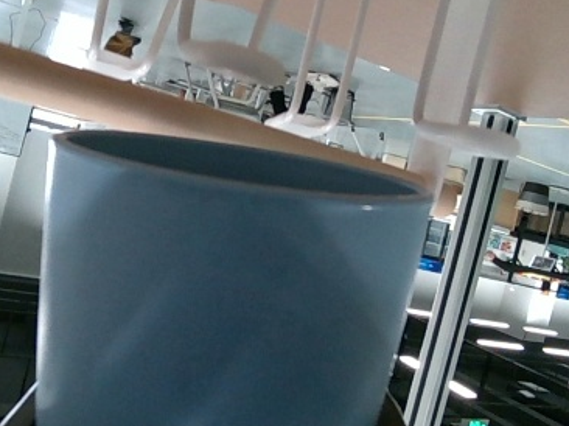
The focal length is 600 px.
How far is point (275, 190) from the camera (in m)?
0.088
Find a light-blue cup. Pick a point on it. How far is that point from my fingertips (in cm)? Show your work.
Where the fingertips would meet: pixel (212, 397), depth ~ 16.4 cm
Light-blue cup: pixel (223, 335), depth ~ 9.4 cm
Forward = object depth - fingertip depth = 9.4 - 16.4 = -7.0 cm
Right of the fingertips ~ 0.6 cm
Down from the fingertips ~ -3.7 cm
Straight-line distance = sqrt(forward**2 + right**2 + down**2) = sqrt((-7.0)**2 + 0.6**2 + (-3.7)**2) = 7.9 cm
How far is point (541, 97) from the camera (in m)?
0.729
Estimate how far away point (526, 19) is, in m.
0.490
